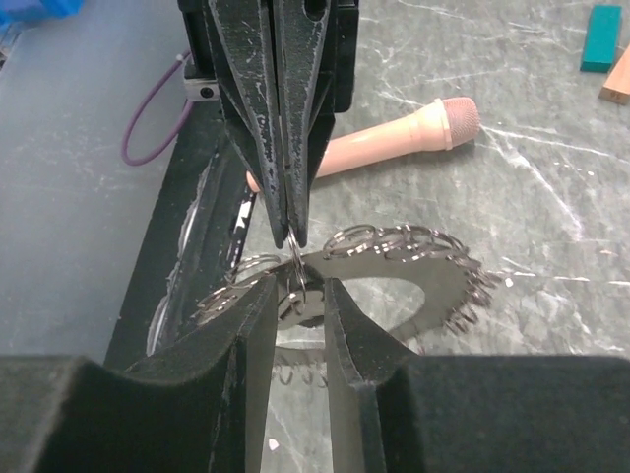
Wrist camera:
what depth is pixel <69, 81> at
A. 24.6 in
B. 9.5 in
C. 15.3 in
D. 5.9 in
A
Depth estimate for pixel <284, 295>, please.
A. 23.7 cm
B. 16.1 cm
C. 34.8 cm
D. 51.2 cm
B
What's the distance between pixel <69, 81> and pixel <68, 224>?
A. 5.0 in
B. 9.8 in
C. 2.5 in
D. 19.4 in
B
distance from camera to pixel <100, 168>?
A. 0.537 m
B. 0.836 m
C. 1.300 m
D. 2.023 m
A
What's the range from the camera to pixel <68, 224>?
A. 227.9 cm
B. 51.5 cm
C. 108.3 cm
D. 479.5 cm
B
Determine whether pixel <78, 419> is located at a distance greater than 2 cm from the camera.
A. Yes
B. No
A
